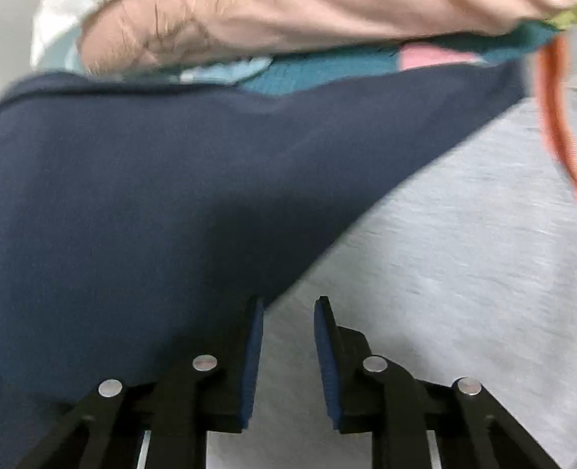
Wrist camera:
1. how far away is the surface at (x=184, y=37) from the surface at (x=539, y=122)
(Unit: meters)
0.274 meters.
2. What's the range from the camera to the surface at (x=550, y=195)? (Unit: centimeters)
11.1 centimeters.
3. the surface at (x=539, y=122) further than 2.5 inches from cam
Yes.
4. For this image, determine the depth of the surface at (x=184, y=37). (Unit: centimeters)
21.9 centimeters.
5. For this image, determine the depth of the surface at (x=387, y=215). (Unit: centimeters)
14.0 centimeters.
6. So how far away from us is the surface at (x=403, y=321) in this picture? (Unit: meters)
0.120 meters.
